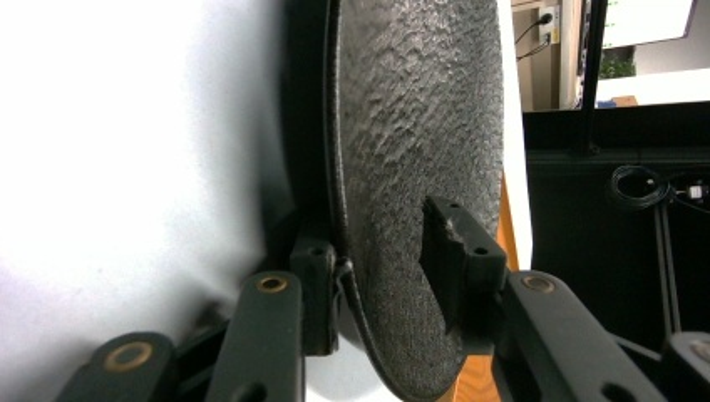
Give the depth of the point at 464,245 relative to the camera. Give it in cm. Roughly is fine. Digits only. 8
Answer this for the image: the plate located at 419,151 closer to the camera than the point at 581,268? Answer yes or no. Yes.
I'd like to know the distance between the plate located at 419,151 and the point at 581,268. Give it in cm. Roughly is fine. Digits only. 138
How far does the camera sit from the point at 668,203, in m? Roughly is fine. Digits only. 1.15
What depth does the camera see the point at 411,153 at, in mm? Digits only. 141
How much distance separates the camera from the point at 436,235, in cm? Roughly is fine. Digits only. 9
